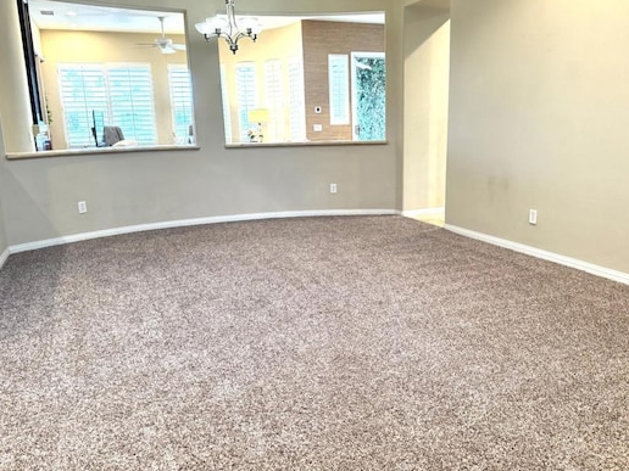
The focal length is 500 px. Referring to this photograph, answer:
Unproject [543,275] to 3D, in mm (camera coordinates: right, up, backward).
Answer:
(1715, -302, -3684)

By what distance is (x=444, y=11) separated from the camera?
5705 mm

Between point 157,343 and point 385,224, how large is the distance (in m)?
3.35

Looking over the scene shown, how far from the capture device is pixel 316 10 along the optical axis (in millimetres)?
5699

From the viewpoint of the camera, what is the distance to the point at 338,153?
6108mm

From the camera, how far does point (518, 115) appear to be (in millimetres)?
4220

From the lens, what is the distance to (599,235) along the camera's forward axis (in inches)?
143

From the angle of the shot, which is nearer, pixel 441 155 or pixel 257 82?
pixel 441 155

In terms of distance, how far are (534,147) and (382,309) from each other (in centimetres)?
210

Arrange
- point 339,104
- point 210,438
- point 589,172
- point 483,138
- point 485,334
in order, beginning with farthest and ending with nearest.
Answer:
point 339,104, point 483,138, point 589,172, point 485,334, point 210,438

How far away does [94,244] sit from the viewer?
510 cm

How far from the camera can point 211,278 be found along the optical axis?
3.90 meters

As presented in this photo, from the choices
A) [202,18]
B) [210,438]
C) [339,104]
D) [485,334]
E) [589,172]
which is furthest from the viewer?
[339,104]

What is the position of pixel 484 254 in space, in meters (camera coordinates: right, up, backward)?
(1.48, -0.17, -4.29)

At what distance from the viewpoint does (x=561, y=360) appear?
2.38 m

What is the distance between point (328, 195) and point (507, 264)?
273 cm

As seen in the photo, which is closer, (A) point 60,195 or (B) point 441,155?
(A) point 60,195

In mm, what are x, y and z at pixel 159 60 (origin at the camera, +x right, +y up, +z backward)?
(-3084, 3500, -10177)

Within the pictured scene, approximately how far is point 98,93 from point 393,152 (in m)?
6.64

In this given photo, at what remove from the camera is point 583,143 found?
3654mm

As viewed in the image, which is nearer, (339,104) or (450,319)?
(450,319)

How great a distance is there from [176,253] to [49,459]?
287 cm

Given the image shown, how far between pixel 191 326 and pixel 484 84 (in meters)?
3.37
